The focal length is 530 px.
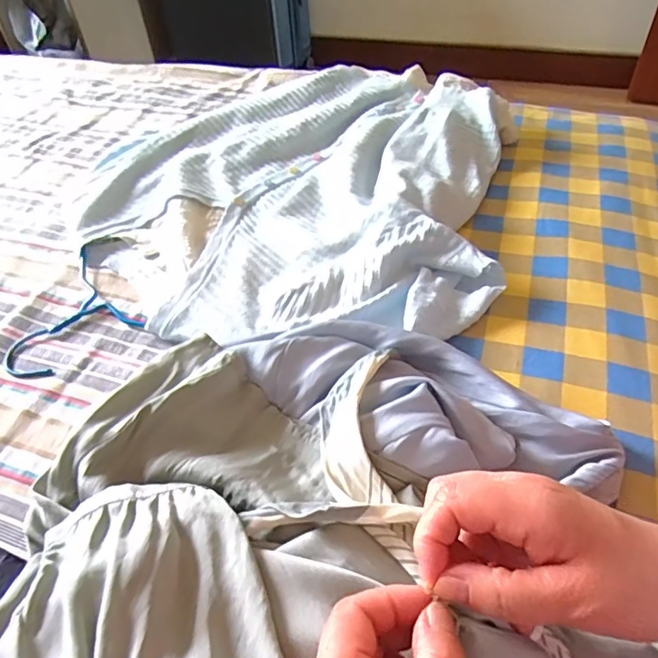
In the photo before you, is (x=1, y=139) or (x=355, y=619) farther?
(x=1, y=139)

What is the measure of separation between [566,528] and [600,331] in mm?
287

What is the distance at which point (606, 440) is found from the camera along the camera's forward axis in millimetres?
363

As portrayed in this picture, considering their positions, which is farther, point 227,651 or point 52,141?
point 52,141

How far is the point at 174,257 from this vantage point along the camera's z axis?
1.749 ft

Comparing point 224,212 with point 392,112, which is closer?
point 224,212

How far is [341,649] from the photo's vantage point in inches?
7.96

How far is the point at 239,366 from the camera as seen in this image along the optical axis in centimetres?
39.6

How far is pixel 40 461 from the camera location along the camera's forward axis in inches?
15.84

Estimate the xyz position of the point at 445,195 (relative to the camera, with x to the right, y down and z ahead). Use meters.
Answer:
(0.122, -0.140, 0.556)

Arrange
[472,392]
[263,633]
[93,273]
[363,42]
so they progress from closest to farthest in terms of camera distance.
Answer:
[263,633]
[472,392]
[93,273]
[363,42]

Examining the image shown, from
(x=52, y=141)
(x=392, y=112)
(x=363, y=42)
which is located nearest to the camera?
(x=392, y=112)

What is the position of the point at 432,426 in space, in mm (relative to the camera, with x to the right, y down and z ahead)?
(66, 62, 341)

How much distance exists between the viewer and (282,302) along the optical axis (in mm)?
469

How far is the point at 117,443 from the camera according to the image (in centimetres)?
36.2

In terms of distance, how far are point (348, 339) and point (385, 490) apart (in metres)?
0.13

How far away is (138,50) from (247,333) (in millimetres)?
1862

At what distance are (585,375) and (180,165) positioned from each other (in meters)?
0.49

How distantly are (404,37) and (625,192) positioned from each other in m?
1.56

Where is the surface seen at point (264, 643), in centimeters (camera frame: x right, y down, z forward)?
(-3.1, 15.1, 25.6)

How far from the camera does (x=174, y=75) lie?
0.89m

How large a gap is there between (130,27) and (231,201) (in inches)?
64.47

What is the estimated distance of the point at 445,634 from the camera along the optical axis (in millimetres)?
210
